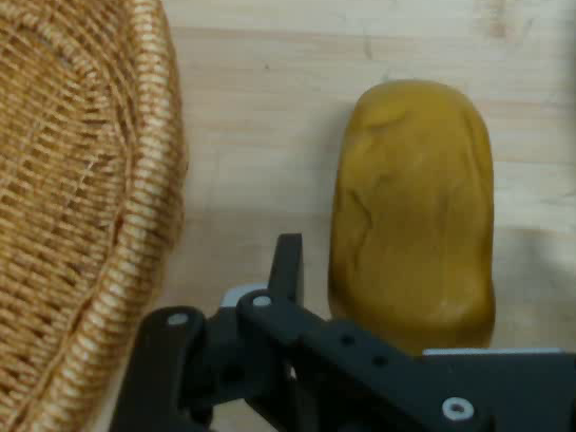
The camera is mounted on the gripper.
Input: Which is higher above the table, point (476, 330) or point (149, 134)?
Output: point (149, 134)
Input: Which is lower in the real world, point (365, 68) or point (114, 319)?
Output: point (365, 68)
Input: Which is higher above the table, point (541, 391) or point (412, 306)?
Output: point (541, 391)
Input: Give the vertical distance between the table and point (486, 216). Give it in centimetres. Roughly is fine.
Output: 5
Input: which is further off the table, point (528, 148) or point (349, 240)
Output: point (349, 240)
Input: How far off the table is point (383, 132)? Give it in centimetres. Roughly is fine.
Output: 5
